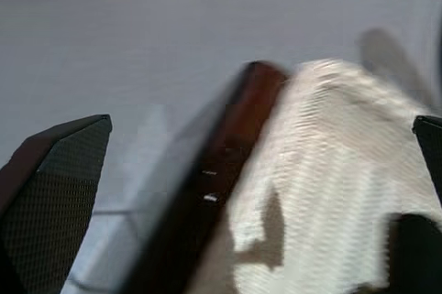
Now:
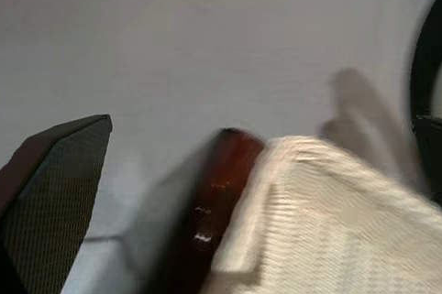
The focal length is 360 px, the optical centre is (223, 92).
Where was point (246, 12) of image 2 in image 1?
out of view
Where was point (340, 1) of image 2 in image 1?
out of view
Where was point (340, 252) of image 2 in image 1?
[365, 184]
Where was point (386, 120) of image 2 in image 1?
[415, 80]
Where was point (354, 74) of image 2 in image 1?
[383, 33]
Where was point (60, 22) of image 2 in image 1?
out of view
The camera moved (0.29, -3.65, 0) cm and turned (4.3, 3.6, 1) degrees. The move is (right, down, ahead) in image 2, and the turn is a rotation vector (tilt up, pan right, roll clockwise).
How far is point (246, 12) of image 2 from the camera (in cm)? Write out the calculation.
Same point in image 1: out of view, so can't triangulate
Depth ≈ 86.6 cm
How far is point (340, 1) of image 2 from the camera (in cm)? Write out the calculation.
Same point in image 1: out of view, so can't triangulate
Depth ≈ 95.2 cm
